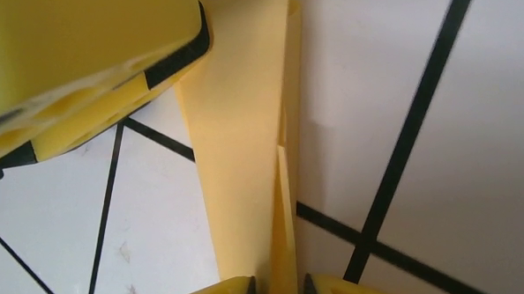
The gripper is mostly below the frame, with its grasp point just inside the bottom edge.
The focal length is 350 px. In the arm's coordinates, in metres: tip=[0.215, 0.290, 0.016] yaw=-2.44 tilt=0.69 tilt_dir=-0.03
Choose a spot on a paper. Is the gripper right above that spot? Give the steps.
Paper: pixel (238, 126)
Spot straight below the gripper: (285, 290)
Error right in the image: about -0.013 m
Error up in the image: about 0.045 m
Image right, in the arm's axes = (cos(yaw), sin(yaw)) = (cos(-2.44), sin(-2.44)) = (-0.764, -0.645)
Image up, in the arm's axes = (-sin(yaw), cos(yaw)) = (0.645, -0.764)
Move = error right * image right + error up * image up = -0.013 * (-0.764, -0.645) + 0.045 * (0.645, -0.764) = (0.039, -0.026) m
New position = tip + move = (0.215, 0.290) + (0.039, -0.026) = (0.254, 0.264) m
Distance to move = sqrt(0.039^2 + (-0.026)^2) = 0.047 m
Lined up (within 0.02 m)? 0.047 >= 0.02, so no
